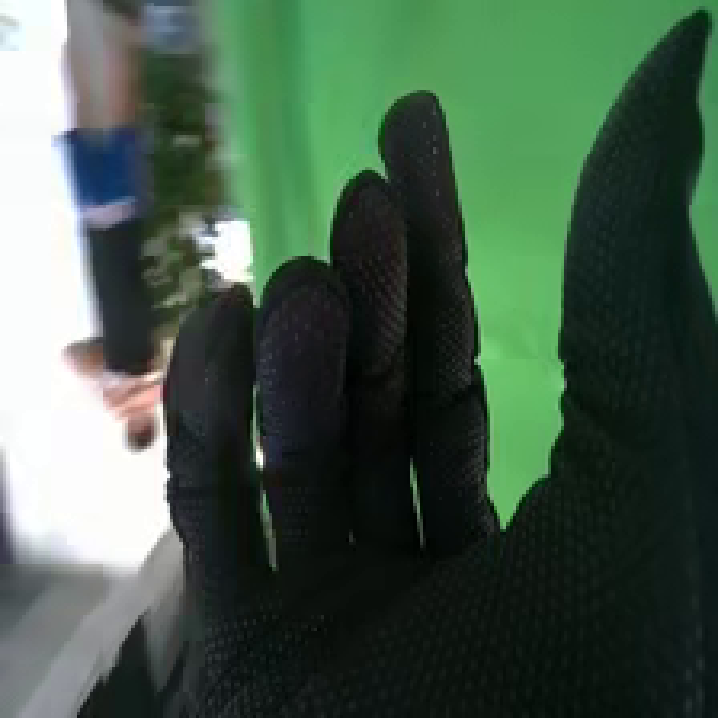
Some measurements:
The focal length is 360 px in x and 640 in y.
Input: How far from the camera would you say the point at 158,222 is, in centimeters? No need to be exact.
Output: The point at 158,222 sits about 267 cm away.
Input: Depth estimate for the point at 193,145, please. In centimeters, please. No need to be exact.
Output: The camera is 269 cm from the point at 193,145.
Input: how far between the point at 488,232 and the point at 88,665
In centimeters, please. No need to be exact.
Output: It's about 304 cm.
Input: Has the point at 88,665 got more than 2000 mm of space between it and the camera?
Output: yep
